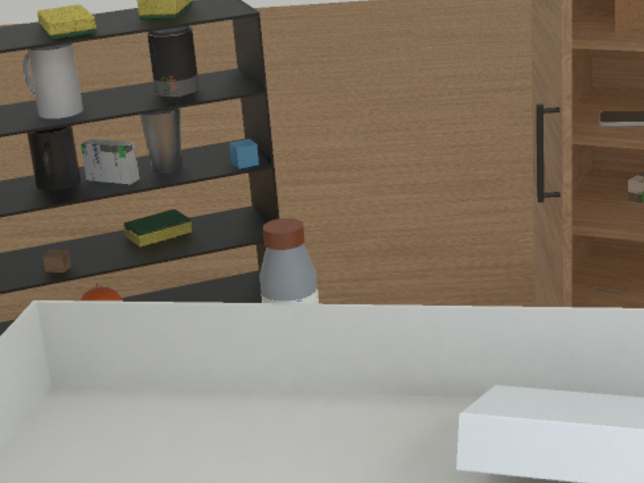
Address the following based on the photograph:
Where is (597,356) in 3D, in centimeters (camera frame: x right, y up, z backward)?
(19.5, -8.2, -90.5)

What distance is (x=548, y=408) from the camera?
76.2 cm

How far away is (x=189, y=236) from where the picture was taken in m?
2.254

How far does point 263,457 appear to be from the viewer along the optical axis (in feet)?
2.897

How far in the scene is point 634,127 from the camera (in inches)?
90.75

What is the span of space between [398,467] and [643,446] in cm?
20.5

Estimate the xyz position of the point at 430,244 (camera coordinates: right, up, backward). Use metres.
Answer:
(0.239, -0.006, -2.823)

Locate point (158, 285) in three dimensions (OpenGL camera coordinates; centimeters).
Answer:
(-35.0, -9.3, -273.1)

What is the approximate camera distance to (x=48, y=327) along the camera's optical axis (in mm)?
985

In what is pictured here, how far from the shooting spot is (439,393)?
94.1cm

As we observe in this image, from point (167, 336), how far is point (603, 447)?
0.380m

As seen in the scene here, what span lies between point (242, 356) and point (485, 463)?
0.285m

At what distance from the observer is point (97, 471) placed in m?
0.882

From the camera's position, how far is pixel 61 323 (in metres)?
0.981

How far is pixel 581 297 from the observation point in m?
2.479
